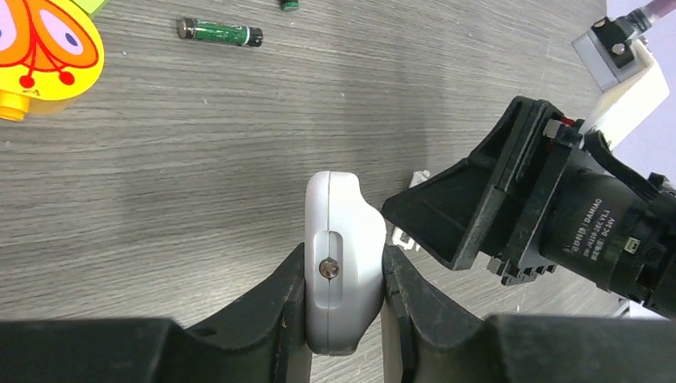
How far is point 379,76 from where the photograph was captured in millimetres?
305

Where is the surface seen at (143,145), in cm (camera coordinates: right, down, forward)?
(-9.0, -2.1, 19.9)

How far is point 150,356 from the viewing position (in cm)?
3.5

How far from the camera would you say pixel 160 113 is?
204 millimetres

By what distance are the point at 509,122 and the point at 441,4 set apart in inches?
7.37

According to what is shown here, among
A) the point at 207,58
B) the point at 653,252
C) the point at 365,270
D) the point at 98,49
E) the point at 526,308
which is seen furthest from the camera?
the point at 526,308

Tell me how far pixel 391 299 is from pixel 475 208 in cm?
15.2

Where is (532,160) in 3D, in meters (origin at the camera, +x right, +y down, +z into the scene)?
(0.102, -0.016, 0.217)

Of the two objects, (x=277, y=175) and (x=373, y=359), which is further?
(x=373, y=359)

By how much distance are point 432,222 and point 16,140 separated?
0.678 feet

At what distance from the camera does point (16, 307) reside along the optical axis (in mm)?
165

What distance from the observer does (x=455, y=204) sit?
245 millimetres

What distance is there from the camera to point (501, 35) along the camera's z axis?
0.427 m

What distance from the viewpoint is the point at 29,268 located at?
0.554 feet

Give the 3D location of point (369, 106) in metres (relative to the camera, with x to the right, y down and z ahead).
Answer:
(0.022, -0.059, 0.297)

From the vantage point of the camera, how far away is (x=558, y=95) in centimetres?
52.1

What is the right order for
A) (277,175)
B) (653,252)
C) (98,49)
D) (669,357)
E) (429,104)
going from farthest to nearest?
(429,104)
(277,175)
(653,252)
(98,49)
(669,357)

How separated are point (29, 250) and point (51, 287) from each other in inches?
0.66

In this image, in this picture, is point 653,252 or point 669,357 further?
point 653,252

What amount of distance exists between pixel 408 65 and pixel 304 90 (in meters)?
0.105

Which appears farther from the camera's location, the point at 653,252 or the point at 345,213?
the point at 653,252

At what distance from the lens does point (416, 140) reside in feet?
1.085

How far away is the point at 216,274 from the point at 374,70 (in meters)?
0.178
